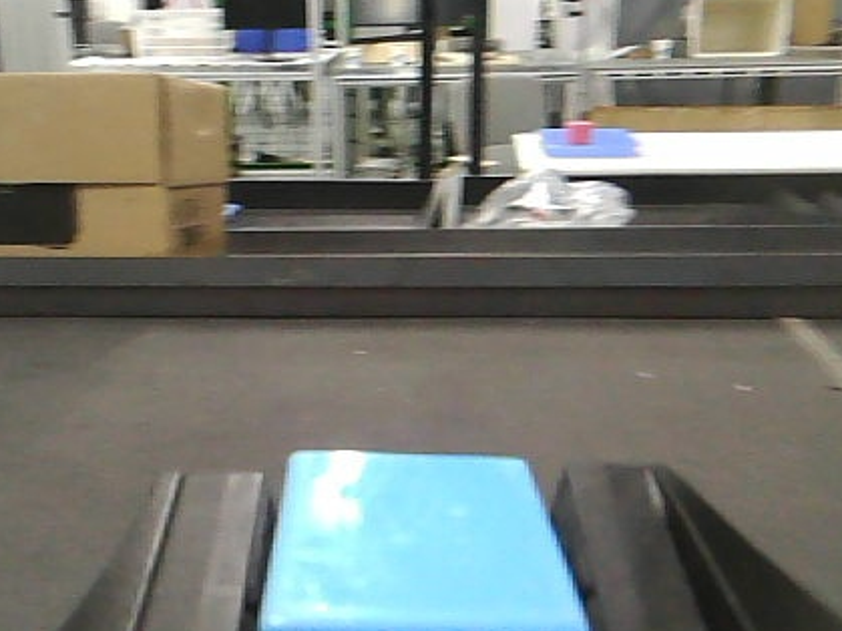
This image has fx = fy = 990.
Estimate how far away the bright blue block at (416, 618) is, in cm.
8.2
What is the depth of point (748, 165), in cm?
211.5
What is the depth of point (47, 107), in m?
1.142
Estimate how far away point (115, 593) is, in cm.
9.1
